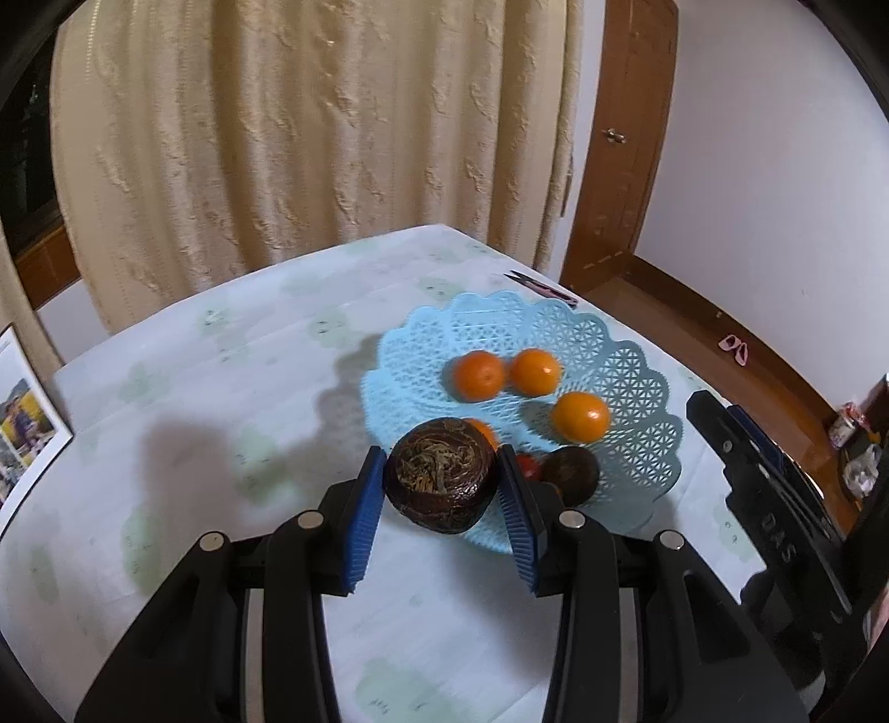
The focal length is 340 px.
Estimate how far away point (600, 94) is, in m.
0.932
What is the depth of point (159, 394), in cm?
24.4
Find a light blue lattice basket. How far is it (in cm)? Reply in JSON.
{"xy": [628, 362], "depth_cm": 24.7}
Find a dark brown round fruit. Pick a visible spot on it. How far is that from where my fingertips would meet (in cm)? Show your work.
Where the fingertips would meet: pixel (440, 456), depth ≈ 13.1 cm
Dark brown round fruit: pixel (442, 481), depth ≈ 10.4 cm
Ahead = object depth - fingertip depth = 10.4 - 13.1 = -2.7 cm
Right of the fingertips ≈ 0.1 cm
Down from the fingertips ≈ 0.1 cm
Straight-line distance = sqrt(ahead^2 + right^2 + down^2) = sqrt((-2.7)^2 + 0.1^2 + 0.1^2) = 2.7 cm
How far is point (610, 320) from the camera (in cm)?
37.0
